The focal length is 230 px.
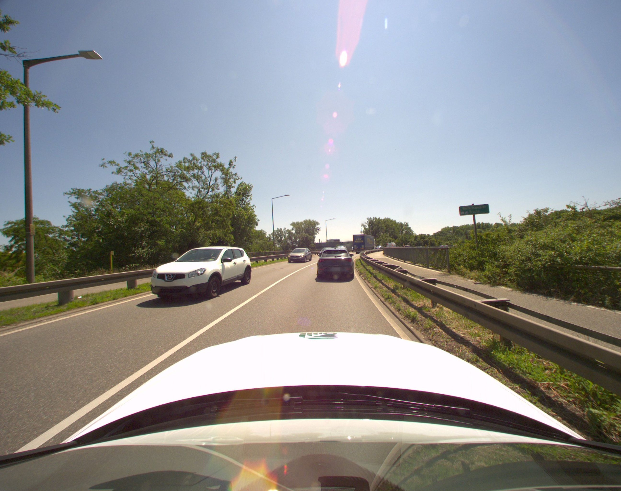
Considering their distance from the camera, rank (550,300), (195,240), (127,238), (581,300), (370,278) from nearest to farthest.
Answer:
(581,300) < (550,300) < (370,278) < (127,238) < (195,240)

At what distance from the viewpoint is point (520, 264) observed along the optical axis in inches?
229

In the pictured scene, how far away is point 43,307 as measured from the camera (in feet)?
19.3

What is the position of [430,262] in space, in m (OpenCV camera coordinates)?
(5.85, 0.94, 11.73)

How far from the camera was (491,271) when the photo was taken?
6954 mm

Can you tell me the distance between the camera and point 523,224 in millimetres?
7464

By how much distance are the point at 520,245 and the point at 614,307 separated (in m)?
2.34

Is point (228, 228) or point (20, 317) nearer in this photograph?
point (20, 317)

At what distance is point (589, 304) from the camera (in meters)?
4.35

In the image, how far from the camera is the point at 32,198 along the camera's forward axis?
8538mm

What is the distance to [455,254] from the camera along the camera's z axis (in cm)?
970

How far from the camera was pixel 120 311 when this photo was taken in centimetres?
577

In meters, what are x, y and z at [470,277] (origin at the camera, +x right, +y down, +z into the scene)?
(5.25, 1.11, 7.83)

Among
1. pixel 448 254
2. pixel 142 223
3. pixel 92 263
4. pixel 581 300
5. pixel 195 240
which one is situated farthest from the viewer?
pixel 195 240

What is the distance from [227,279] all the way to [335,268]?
4373mm

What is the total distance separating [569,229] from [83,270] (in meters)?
18.6

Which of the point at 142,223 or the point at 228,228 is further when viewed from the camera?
the point at 228,228

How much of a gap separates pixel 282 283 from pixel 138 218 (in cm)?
989

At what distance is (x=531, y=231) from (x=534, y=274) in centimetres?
131

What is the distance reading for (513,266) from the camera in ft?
20.2

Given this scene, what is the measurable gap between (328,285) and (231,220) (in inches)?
657

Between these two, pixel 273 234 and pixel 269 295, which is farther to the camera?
pixel 273 234

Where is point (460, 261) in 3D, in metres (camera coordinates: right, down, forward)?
(5.50, 0.65, 8.77)
